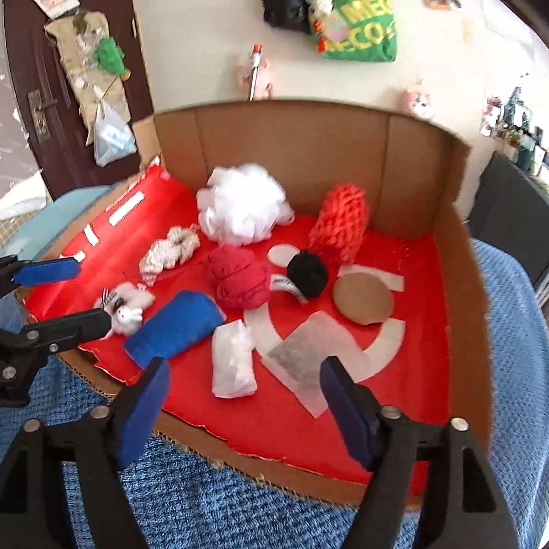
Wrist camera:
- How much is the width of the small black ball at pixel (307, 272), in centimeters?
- About 3.7 cm.
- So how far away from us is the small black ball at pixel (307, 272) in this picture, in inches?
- Roughly 7.8 in.
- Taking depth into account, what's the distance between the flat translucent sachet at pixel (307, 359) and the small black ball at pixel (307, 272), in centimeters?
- The distance is about 6.8 cm.
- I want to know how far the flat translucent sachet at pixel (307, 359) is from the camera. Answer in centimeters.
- The camera is 17.0 cm from the flat translucent sachet at pixel (307, 359).
